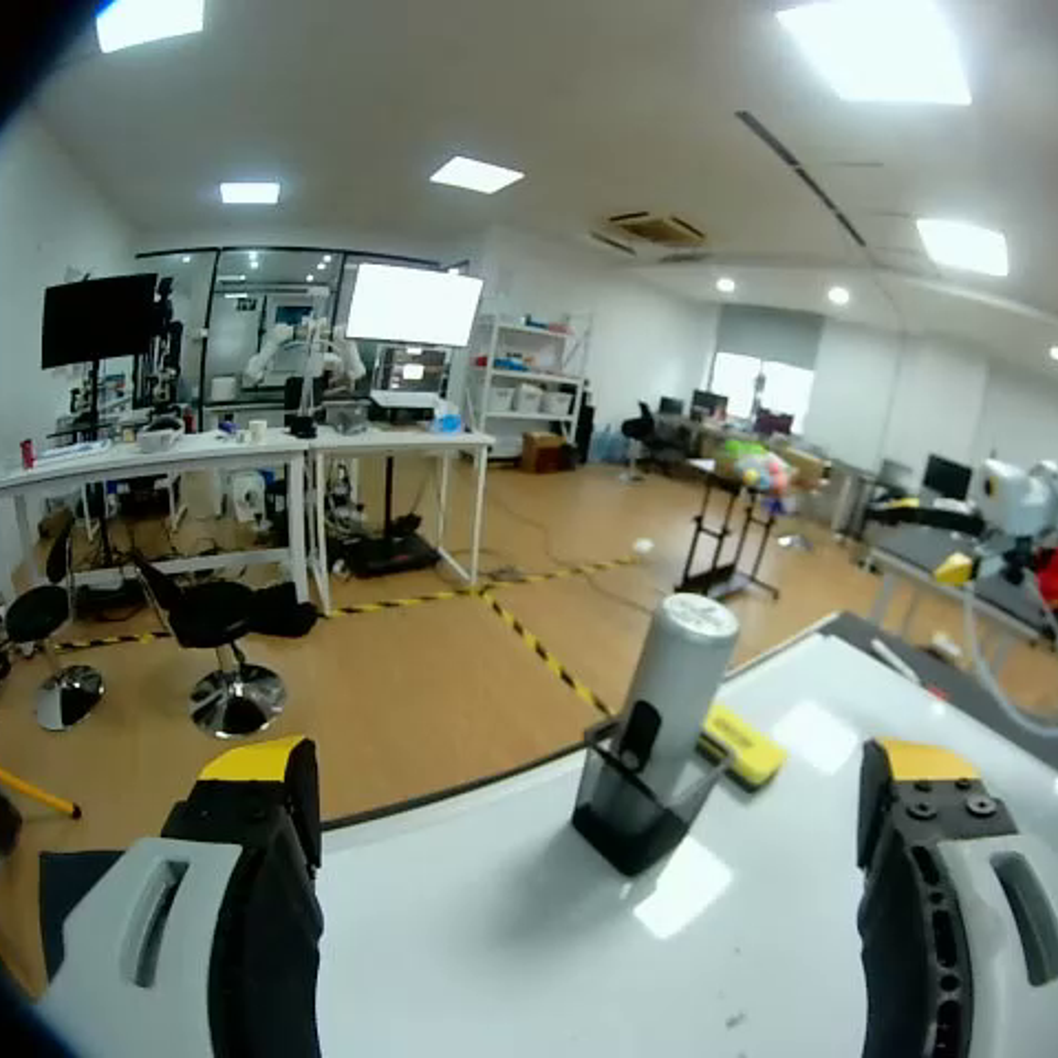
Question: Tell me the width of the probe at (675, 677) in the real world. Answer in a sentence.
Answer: From the image, the width of the probe at (675, 677) is estimated at 4.6 centimetres.

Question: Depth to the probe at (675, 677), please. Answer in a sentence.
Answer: Seen from the camera, the probe at (675, 677) lies at a depth of 23.7 centimetres.

